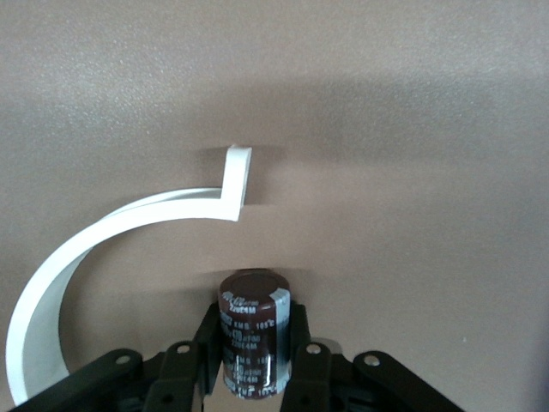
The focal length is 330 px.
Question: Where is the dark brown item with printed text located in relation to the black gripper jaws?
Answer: Between the two jaws

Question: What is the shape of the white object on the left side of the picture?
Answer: It is a curved arc with a short, angled tab at its upper end.

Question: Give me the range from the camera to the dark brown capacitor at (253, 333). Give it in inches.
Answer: 5.0 in

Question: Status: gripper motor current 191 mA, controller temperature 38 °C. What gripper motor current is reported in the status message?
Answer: 191 mA

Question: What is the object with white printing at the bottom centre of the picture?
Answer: A capacitor

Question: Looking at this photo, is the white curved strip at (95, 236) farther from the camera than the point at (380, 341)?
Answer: no

